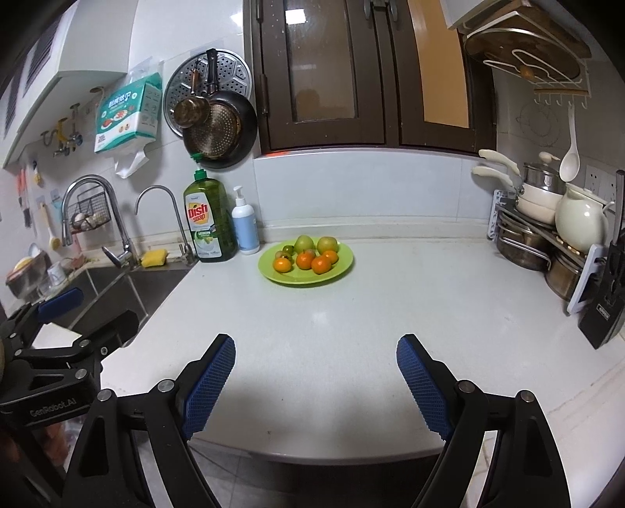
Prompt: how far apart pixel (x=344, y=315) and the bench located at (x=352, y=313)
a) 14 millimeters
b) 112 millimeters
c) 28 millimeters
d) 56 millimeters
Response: a

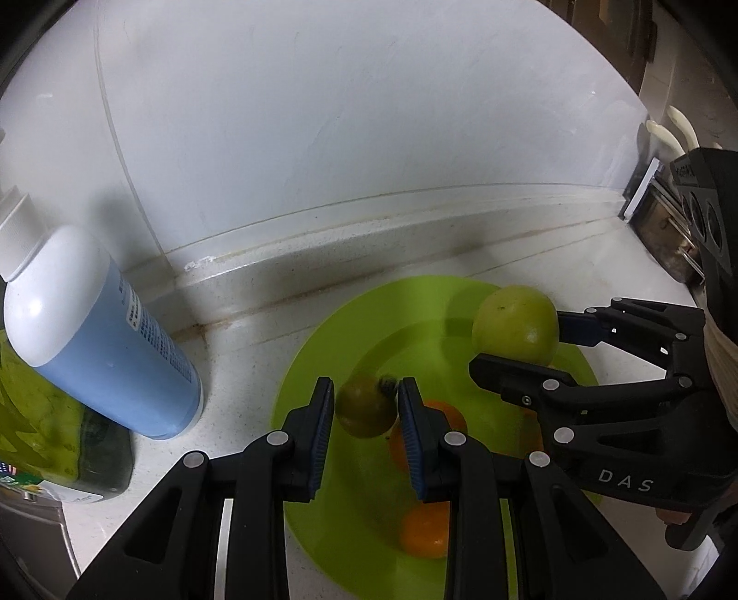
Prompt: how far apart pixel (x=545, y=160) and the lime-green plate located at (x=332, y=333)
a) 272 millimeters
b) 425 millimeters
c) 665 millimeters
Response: a

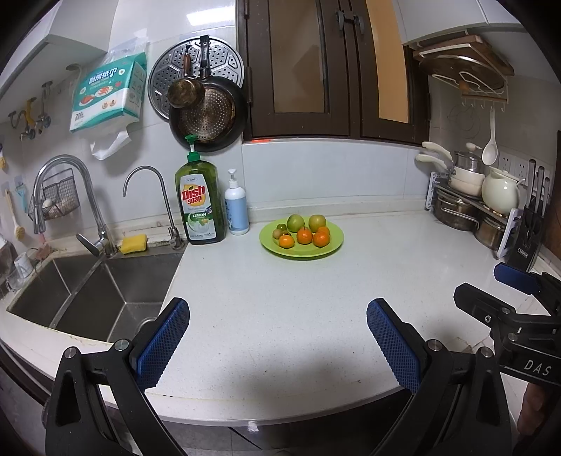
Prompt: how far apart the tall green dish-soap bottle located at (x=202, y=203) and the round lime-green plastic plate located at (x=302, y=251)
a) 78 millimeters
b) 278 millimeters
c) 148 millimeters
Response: b

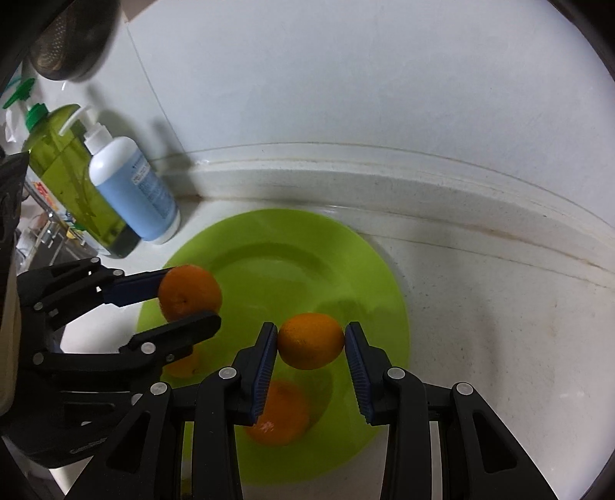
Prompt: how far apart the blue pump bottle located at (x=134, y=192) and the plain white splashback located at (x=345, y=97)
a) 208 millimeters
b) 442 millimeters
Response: a

